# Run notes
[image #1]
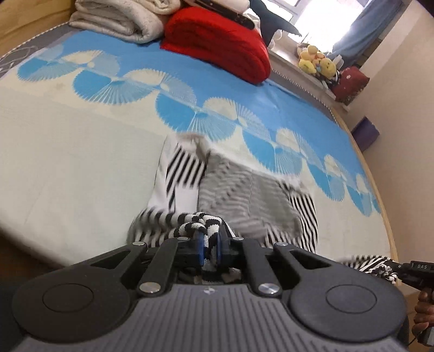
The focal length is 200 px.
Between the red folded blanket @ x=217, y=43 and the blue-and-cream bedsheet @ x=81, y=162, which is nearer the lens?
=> blue-and-cream bedsheet
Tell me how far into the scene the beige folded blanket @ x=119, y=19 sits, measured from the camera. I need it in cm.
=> 66.1
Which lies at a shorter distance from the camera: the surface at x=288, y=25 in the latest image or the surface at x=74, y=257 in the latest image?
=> surface at x=74, y=257 in the latest image
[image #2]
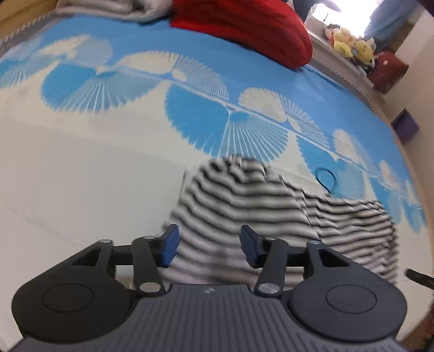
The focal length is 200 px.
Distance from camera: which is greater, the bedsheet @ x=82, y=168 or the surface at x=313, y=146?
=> surface at x=313, y=146
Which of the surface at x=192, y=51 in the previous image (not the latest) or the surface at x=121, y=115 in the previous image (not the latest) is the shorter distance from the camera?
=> surface at x=121, y=115 in the previous image (not the latest)
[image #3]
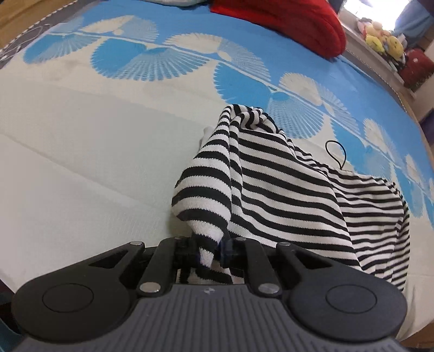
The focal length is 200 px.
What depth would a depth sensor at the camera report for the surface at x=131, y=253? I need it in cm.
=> 8.2
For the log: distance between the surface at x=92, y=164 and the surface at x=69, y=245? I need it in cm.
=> 11.4
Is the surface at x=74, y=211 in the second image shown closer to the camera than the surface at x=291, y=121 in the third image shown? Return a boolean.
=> true
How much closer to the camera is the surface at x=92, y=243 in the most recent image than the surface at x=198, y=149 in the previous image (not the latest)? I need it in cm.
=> 13.8
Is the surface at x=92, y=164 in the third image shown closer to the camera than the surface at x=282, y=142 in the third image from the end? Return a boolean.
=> true
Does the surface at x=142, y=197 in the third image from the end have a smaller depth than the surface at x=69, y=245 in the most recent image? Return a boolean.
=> false
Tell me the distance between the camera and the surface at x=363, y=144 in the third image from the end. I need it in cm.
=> 140.1
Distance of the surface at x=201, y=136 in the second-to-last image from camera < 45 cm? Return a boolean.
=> true
